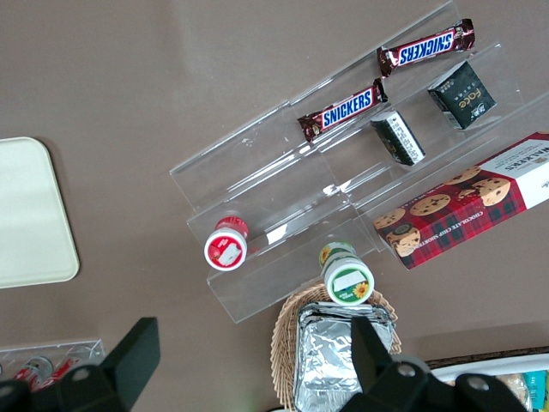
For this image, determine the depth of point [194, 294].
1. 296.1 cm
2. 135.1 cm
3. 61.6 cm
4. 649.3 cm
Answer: 3.
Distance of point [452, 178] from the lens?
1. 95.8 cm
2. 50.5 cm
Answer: 2.
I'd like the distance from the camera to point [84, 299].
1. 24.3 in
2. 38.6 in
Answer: 1.
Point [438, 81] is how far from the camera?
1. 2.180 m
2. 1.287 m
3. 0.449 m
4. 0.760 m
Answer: 3.
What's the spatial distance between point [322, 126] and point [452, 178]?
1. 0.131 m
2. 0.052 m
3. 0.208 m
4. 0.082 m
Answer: 3.
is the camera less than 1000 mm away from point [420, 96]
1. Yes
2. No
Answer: 1.
